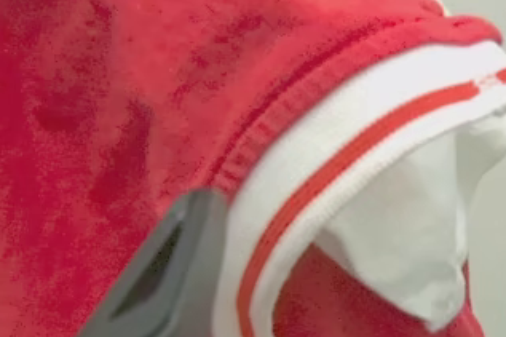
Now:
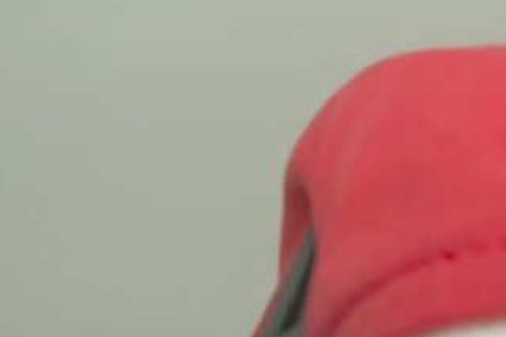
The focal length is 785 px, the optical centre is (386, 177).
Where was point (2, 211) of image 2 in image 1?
hidden
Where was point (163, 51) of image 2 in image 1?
hidden
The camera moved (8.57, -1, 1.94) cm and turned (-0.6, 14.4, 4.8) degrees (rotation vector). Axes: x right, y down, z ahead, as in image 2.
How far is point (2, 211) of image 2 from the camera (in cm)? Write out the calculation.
Match in image 1: hidden, so can't triangulate
Depth by eye ≈ 75.0 cm
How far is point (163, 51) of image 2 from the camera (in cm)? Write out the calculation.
Match in image 1: hidden, so can't triangulate
Depth by eye ≈ 66.4 cm
